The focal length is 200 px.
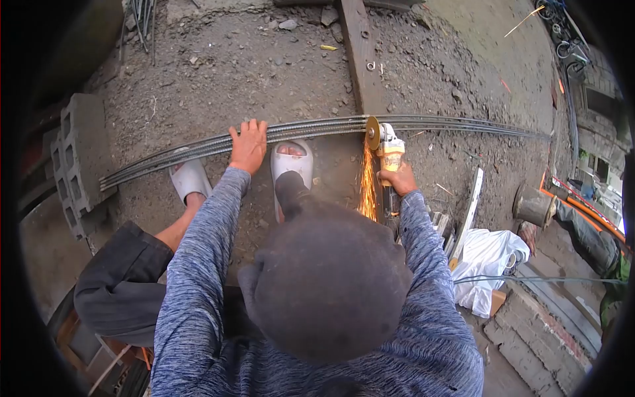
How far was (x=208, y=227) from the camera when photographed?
0.276 meters

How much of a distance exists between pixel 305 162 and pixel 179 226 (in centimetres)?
37.3

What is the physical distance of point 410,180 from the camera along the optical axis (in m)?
0.506

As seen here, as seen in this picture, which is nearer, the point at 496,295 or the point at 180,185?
the point at 180,185

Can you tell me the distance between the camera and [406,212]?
0.501m

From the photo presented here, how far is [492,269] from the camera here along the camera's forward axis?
0.663 m

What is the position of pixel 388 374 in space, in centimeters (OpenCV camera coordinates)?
(7.3, 21.2, 16.9)

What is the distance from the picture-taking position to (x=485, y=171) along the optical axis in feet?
2.827

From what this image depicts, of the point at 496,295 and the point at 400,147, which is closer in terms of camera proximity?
the point at 400,147

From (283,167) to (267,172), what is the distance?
2.91 inches

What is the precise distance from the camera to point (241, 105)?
509 mm

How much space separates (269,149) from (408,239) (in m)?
0.457

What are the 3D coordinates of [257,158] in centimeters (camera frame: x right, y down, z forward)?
(-16.1, -9.3, 43.8)

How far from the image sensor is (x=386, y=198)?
1.785 ft

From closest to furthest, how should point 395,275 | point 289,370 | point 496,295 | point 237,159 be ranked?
point 395,275 < point 289,370 < point 237,159 < point 496,295

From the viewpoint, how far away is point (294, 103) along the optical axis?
1.796 feet

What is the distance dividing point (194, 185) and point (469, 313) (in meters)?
1.404

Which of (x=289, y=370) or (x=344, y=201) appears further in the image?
(x=344, y=201)

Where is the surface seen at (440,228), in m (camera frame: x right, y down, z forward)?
(0.487, 0.123, 0.780)

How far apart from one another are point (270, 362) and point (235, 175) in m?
0.334

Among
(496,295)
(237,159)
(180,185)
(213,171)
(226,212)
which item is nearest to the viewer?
(226,212)

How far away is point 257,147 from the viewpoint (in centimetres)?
44.4

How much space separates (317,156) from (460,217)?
0.811 m
